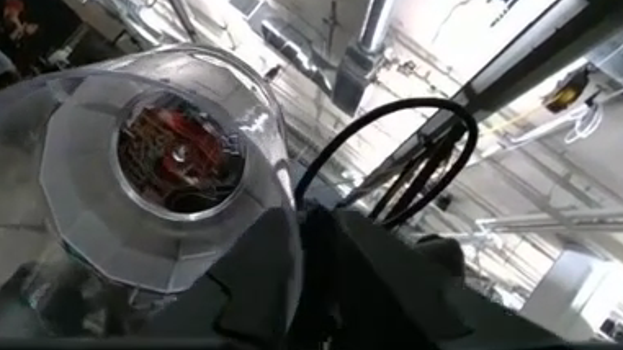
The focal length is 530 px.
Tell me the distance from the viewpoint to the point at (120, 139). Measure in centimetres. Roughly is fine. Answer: 14 cm
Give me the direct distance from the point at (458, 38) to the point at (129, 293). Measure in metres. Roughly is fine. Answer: 3.52 m
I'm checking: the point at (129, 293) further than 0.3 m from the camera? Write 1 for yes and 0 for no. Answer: 0
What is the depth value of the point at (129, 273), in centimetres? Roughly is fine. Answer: 14 cm
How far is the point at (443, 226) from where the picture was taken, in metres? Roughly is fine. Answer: 4.99 m
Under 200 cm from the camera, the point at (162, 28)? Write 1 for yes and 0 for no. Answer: 0
